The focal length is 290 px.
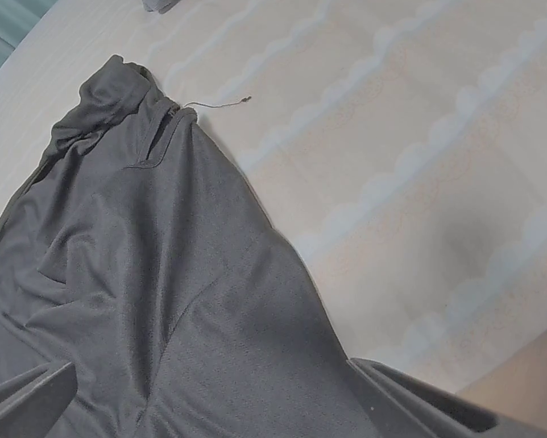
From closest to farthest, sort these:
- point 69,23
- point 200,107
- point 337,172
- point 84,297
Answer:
point 337,172 → point 84,297 → point 200,107 → point 69,23

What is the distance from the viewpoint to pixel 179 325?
0.18 m

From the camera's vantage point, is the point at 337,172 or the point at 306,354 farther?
the point at 337,172

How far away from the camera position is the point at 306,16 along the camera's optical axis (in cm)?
24.2

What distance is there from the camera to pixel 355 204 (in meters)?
0.18

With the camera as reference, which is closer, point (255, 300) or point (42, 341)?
point (255, 300)

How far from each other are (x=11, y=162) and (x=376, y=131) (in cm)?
57.3

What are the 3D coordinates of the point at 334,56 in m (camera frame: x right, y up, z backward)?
(0.052, 0.126, -0.218)

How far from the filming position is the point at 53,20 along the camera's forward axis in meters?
0.67

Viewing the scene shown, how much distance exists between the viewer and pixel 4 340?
0.781 feet

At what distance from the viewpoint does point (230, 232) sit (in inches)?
7.51

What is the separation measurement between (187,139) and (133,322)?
0.464 feet

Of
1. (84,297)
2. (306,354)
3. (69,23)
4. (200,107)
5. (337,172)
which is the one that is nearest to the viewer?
(306,354)

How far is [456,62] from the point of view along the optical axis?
7.15 inches

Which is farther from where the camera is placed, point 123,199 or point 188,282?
point 123,199

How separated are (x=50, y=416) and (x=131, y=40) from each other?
44.8cm

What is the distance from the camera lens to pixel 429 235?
159 millimetres

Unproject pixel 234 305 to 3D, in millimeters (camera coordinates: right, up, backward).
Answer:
(-23, -53, -176)

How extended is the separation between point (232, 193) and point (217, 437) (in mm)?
159

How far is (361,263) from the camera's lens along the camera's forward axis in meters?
0.17

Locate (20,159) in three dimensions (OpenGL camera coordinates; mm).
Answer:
(-418, 105, -373)

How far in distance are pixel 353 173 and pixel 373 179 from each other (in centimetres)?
1.2
